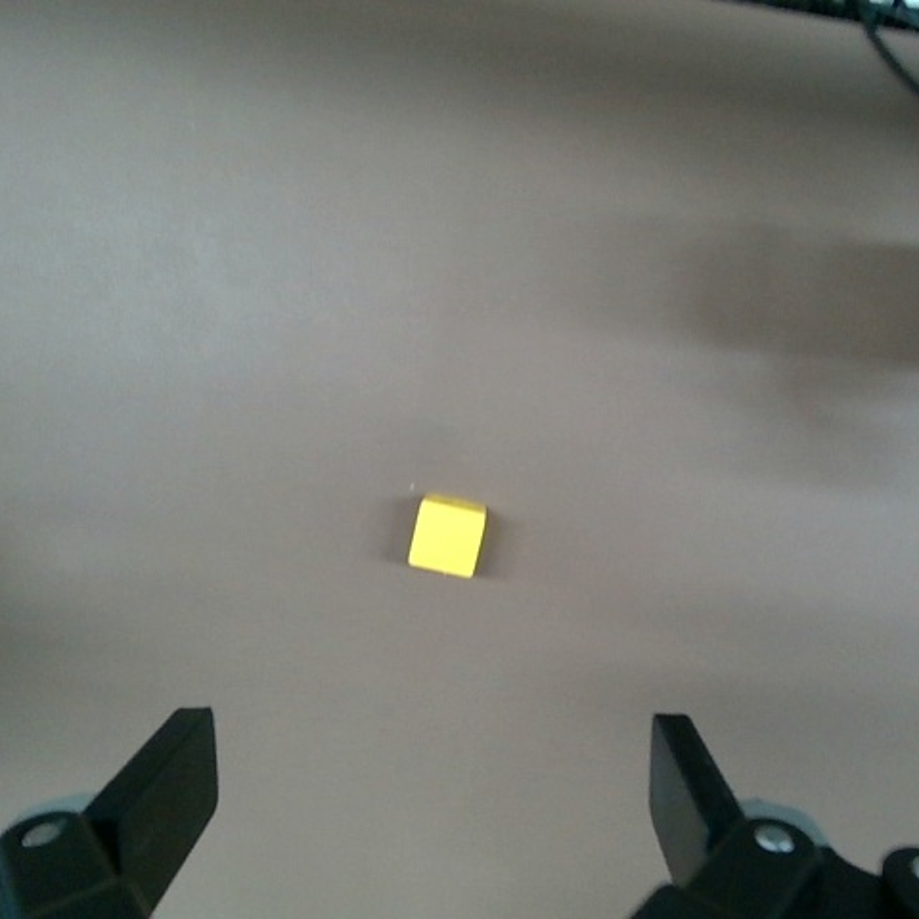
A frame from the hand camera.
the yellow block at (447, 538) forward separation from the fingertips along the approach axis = 0.38 m
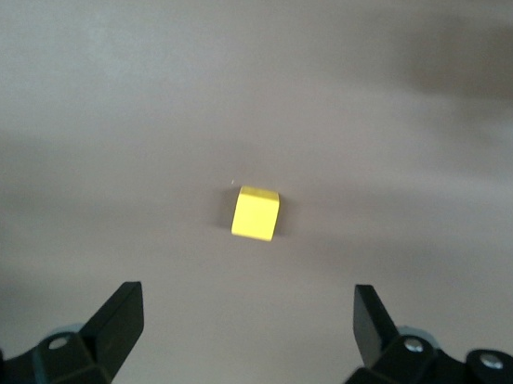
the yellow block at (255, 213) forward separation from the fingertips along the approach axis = 0.26 m
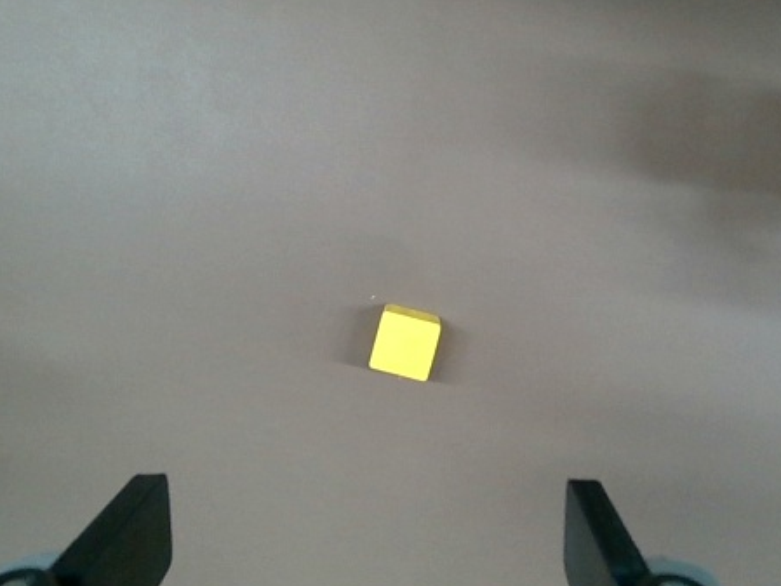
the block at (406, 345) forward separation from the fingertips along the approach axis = 0.38 m
